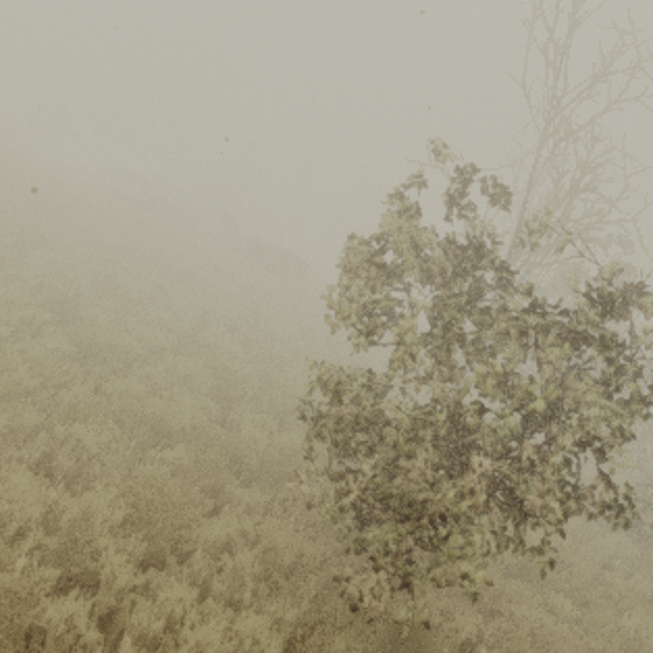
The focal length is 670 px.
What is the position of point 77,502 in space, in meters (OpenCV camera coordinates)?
(-2.08, 1.43, 6.72)

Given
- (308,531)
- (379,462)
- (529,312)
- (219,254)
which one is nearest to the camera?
(529,312)

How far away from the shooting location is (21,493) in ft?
23.7

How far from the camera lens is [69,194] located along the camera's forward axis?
2878 centimetres

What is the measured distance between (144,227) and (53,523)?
77.3 feet

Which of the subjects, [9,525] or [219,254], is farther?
[219,254]

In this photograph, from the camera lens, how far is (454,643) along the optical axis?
740cm

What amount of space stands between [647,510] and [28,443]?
11.8 m

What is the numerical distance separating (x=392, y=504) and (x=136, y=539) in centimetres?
244

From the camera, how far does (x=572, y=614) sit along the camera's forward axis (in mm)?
9187

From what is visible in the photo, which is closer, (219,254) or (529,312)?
(529,312)

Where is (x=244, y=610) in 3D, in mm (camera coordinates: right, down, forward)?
(-595, 2269, 6313)

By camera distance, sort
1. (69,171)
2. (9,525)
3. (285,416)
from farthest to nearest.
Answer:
(69,171) → (285,416) → (9,525)

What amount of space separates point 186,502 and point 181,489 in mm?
238

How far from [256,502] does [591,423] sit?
4406 millimetres

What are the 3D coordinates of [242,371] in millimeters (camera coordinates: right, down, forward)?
(-1605, 768, 14728)

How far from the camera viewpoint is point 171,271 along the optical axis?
21.3 metres

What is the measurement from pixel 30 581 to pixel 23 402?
3.45m

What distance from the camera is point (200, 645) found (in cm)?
592

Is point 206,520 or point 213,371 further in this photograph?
point 213,371
